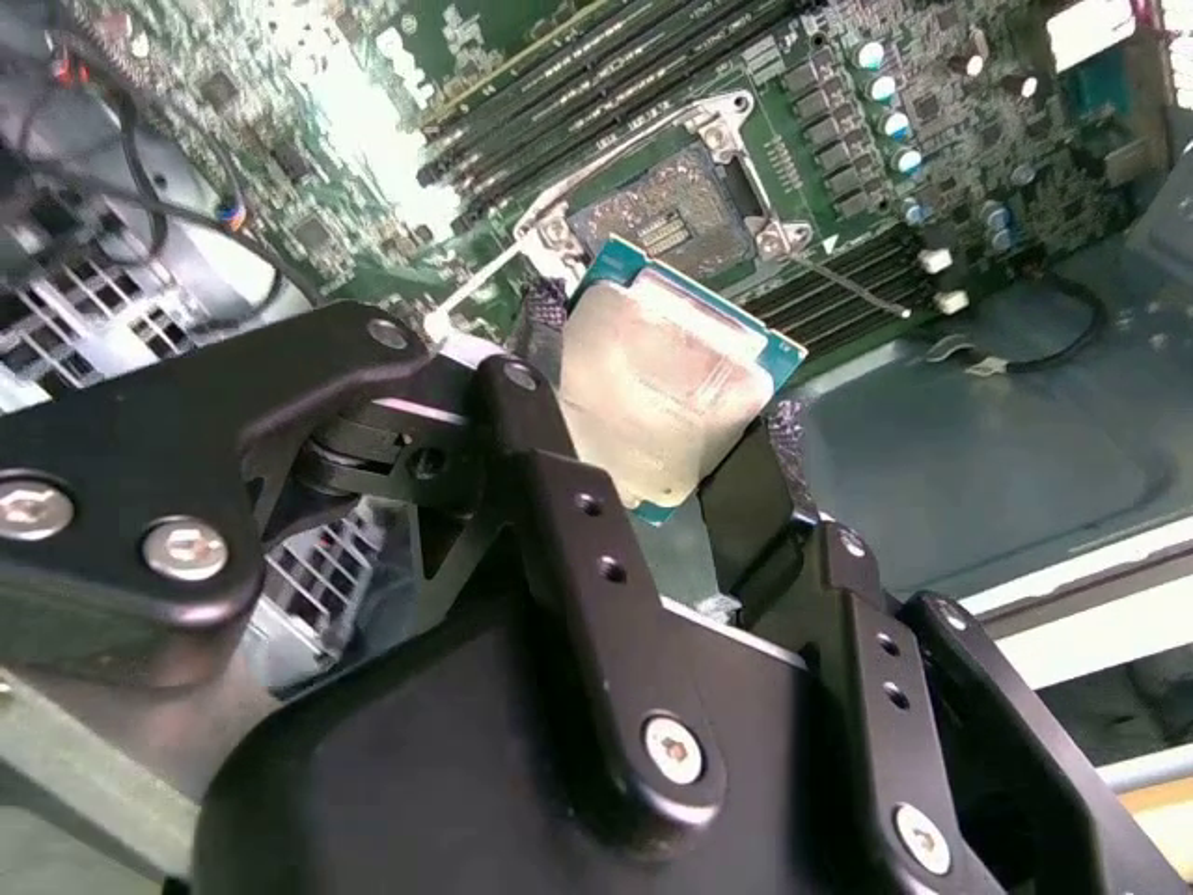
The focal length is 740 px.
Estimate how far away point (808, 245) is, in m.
0.29
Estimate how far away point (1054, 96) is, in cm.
26.2
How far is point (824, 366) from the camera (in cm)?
32.3
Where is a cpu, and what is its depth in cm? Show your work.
Pixel: (671, 398)
Endpoints: (562, 333), (737, 440)
Span in the image = sqrt((737 - 562)^2 + (440 - 333)^2) = 205 px
Physical span: about 4.2 cm
Depth = focal length * physical span / span in the image = 740 * 4.2 / 205 = 15.2 cm
